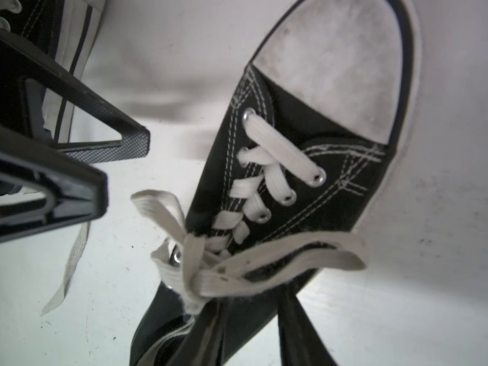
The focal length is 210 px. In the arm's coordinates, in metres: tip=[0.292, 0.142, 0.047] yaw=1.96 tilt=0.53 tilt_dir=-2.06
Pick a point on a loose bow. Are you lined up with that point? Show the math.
Loose bow: at (193, 272)
Spot straight below the gripper: (271, 259)
Gap right in the picture ≈ -0.015 m
Gap up in the picture ≈ 0.019 m (measured in the arm's xy plane; from this camera angle, the point appears below the landing spot)
Picture right, in the arm's axes = (cos(yaw), sin(yaw)) = (cos(1.96), sin(1.96)) = (-0.379, 0.925)
Picture up, in the arm's axes = (-sin(yaw), cos(yaw)) = (-0.925, -0.379)
Move = gap right × picture right + gap up × picture up = -0.015 × (-0.379, 0.925) + 0.019 × (-0.925, -0.379) = (-0.012, -0.021) m
Target = tip + move = (0.292, 0.142) + (-0.012, -0.021) = (0.280, 0.121) m
Distance to move = √((-0.012)² + (-0.021)²) = 0.024 m
Lined up (within 0.02 m)? 0.024 ≥ 0.02, so no
